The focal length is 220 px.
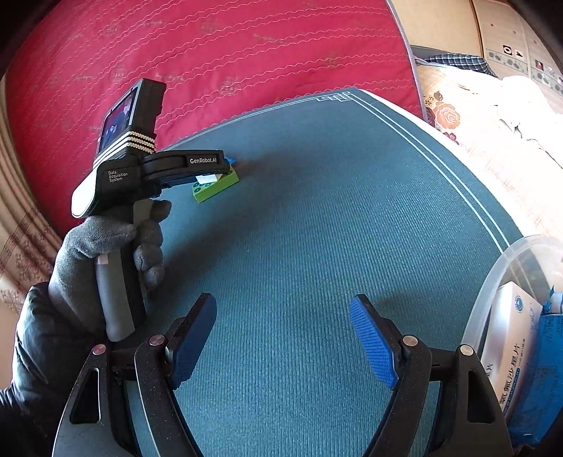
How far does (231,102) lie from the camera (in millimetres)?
539

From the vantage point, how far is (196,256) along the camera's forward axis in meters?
0.211

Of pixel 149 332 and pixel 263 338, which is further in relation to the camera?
pixel 149 332

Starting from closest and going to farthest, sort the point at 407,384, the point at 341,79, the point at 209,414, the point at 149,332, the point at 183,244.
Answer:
the point at 407,384, the point at 209,414, the point at 149,332, the point at 183,244, the point at 341,79

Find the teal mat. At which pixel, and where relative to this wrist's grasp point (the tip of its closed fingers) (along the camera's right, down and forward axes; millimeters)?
(334, 211), offset (48, -62, 68)

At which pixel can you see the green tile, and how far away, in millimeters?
(215, 188), 269 millimeters

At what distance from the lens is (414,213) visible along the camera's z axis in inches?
6.65

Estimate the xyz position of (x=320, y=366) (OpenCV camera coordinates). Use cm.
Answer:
(2.4, 7.9, 11.8)

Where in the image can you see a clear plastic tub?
[493, 281]

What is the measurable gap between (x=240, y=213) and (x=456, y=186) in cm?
24.2

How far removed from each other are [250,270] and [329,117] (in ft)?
1.036

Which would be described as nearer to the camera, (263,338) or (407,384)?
(407,384)

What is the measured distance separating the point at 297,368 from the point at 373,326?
0.213 ft

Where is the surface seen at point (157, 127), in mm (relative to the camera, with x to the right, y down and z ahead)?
(-397, -356, 545)

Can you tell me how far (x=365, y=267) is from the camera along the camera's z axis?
15.3cm

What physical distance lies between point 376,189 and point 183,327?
0.203 meters

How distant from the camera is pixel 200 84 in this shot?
0.493 meters

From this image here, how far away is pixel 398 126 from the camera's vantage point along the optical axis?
0.274 metres

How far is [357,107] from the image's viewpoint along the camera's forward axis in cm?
34.7

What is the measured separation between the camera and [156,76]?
0.441 metres
